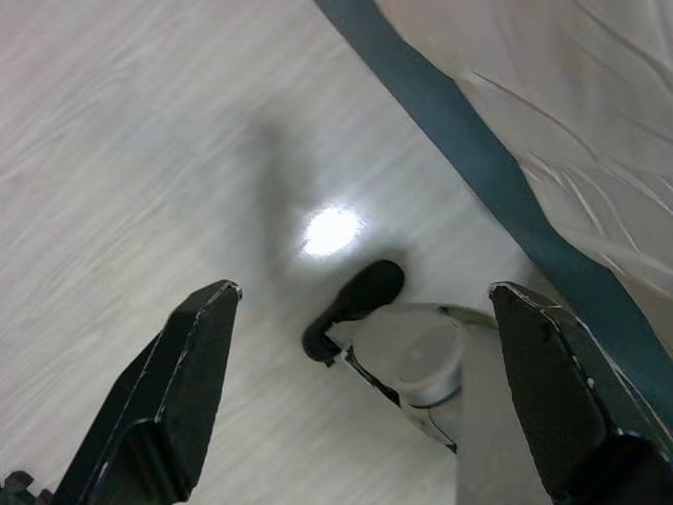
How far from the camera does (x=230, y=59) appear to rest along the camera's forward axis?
23.97 inches

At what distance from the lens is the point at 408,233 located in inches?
24.40

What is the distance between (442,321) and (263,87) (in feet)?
1.47

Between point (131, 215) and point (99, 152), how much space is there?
9.9 cm

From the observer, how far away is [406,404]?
0.31 meters

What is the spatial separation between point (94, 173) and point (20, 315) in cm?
23.3

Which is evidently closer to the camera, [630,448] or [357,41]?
[630,448]

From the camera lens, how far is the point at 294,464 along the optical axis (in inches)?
25.70

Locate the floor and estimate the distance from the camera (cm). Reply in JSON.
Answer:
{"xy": [127, 159], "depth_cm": 60.5}

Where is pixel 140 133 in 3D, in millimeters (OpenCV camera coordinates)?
(-283, -168, 605)

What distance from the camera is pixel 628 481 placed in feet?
0.22

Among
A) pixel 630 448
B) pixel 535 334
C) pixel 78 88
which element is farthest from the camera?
pixel 78 88

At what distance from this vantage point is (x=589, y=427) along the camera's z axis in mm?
69

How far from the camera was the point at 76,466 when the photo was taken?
63 millimetres

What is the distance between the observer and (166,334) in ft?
0.27

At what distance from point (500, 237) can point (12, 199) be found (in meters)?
0.71

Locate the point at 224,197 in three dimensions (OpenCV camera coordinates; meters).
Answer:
(-0.168, -0.079, 0.625)

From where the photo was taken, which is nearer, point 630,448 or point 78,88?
point 630,448
